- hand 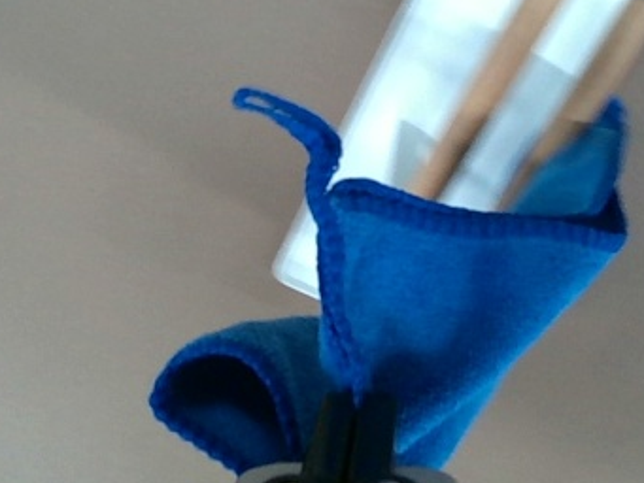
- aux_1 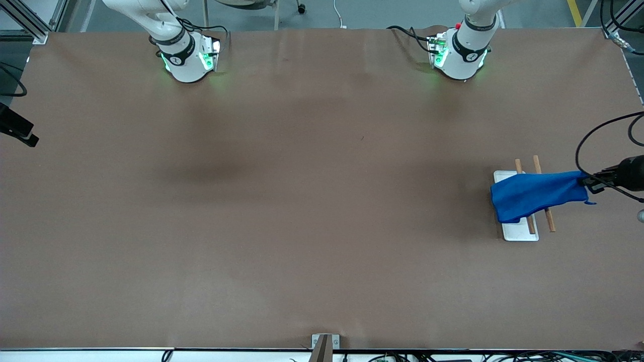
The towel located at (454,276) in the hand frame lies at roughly 16.5 centimetres from the camera.
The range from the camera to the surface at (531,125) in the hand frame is 38.5 centimetres.
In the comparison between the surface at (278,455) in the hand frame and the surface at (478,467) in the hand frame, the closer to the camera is the surface at (278,455) in the hand frame.
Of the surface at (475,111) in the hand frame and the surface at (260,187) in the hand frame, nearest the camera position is the surface at (475,111) in the hand frame.
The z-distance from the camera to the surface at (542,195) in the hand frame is 26.6 centimetres.
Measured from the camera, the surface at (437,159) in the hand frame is 28.5 centimetres away.
